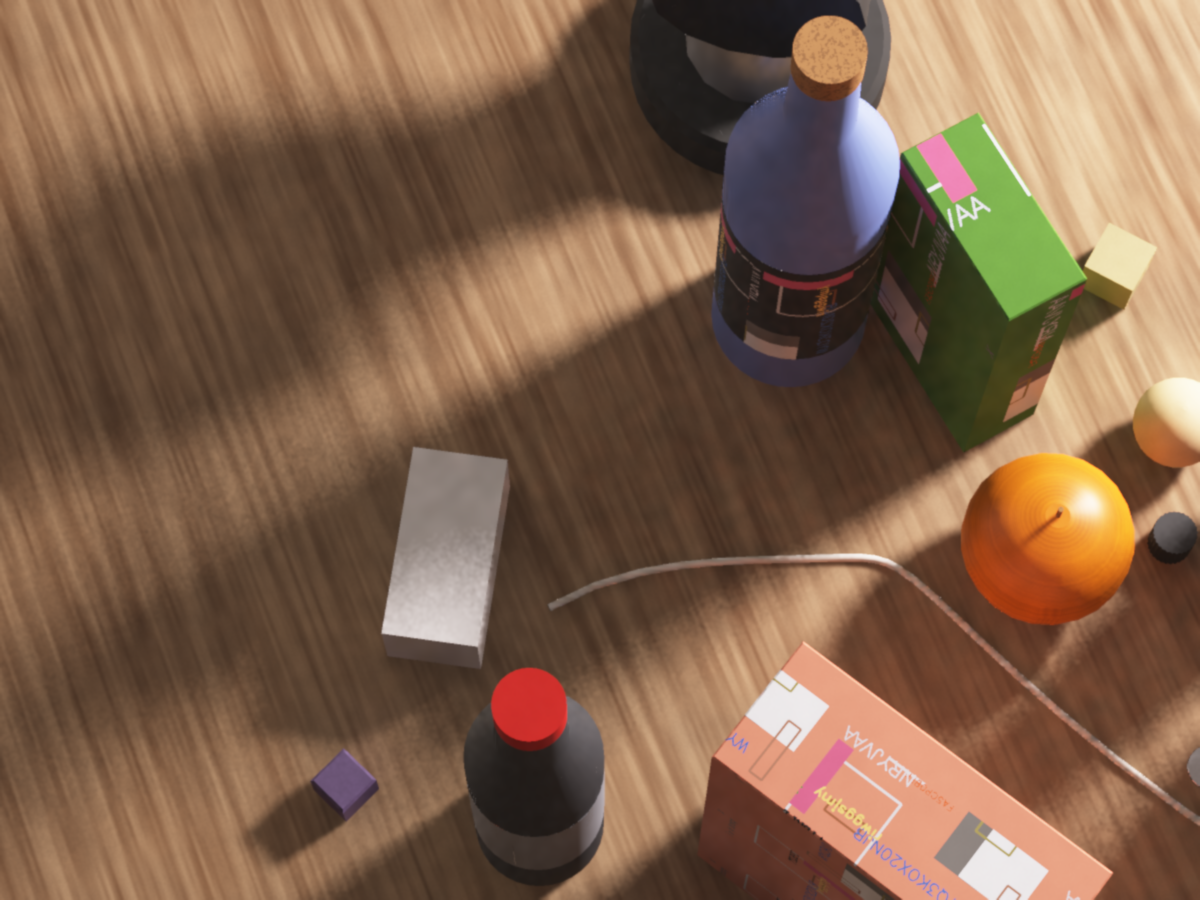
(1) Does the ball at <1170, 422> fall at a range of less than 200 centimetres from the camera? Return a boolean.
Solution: true
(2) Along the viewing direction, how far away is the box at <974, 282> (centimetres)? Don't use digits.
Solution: one hundred forty centimetres
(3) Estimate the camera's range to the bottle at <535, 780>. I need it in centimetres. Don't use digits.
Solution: one hundred thirty-three centimetres
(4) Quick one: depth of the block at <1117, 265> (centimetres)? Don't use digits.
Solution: one hundred fifty-six centimetres
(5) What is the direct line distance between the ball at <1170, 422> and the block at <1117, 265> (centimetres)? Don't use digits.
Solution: nine centimetres
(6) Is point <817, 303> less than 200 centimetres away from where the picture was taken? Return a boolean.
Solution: true
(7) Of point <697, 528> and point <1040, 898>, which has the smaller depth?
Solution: point <1040, 898>
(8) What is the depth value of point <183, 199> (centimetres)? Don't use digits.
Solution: one hundred sixty centimetres
